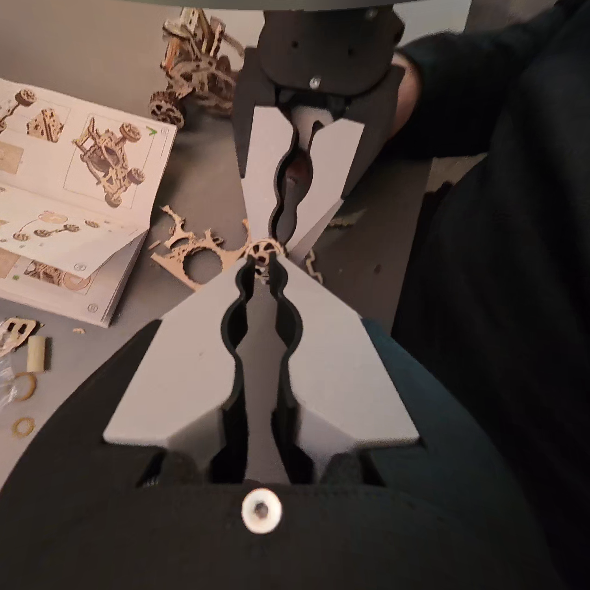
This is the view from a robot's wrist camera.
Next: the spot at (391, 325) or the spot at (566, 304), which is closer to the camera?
the spot at (566, 304)

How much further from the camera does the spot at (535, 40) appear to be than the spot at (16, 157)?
around 40 mm

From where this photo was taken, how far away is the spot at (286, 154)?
around 179 mm

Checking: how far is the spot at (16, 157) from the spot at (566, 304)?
around 382 mm

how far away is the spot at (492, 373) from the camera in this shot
around 192 mm

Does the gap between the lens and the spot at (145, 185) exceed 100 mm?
yep

